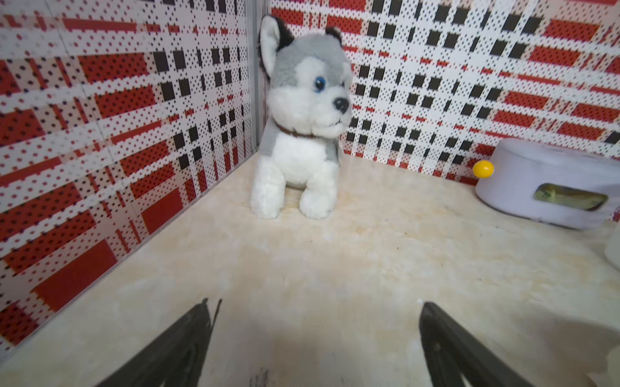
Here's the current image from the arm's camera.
Advance the TCP 330 mm along its approach direction: would it remain short of the husky plush located at (306, 65)?
no
vertical distance from gripper axis to the husky plush located at (306, 65) (tool frame)? Answer in mm. Use signs: + is up.
95
sideways move needed to align with the husky plush located at (306, 65)? Answer in mm. Use signs: + is right.
-6
